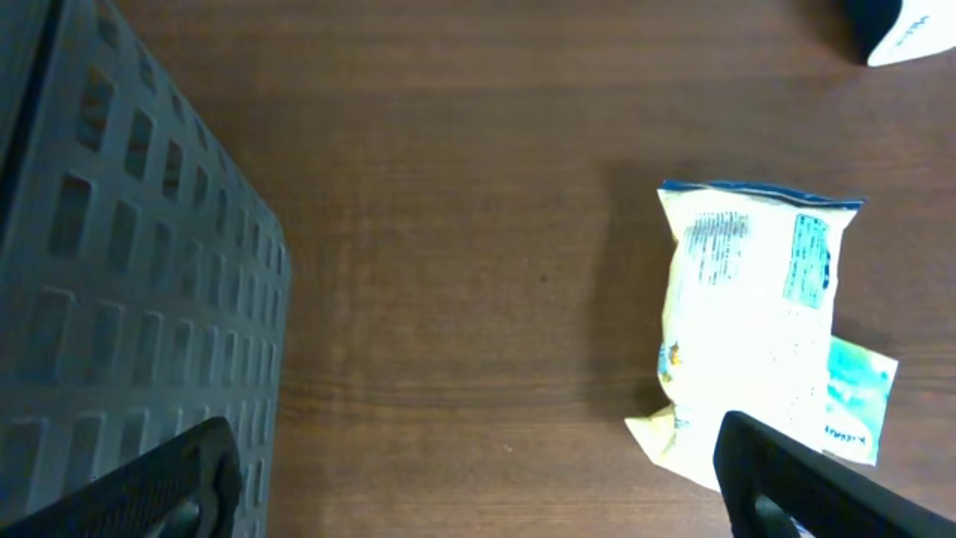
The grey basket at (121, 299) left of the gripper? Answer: yes
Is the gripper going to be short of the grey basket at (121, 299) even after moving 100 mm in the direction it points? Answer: no
